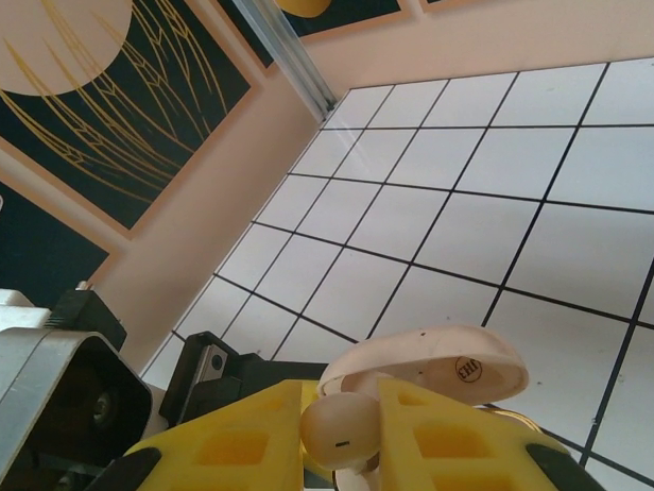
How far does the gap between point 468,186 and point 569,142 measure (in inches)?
4.21

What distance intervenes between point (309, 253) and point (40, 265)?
35.4 cm

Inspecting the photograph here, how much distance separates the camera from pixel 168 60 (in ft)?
2.009

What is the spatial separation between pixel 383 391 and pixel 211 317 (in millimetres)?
525

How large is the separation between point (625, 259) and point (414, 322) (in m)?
0.180

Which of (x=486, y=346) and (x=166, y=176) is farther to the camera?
(x=166, y=176)

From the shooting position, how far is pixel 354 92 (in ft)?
2.403

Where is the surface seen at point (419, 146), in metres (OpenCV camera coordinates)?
(0.122, -0.130, 0.549)

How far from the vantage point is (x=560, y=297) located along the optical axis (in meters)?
0.340

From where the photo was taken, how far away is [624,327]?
30.1 centimetres

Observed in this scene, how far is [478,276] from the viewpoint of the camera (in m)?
0.391

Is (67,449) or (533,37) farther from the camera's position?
(533,37)

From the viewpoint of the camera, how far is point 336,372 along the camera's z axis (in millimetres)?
110

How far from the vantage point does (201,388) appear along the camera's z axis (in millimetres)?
147

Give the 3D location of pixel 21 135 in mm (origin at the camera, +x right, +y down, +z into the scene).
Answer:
(-374, -135, 513)

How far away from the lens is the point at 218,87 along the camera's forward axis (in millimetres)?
670

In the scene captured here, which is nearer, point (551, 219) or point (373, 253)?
point (551, 219)

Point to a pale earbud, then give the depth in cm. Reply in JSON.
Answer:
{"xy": [340, 434], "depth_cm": 8.2}
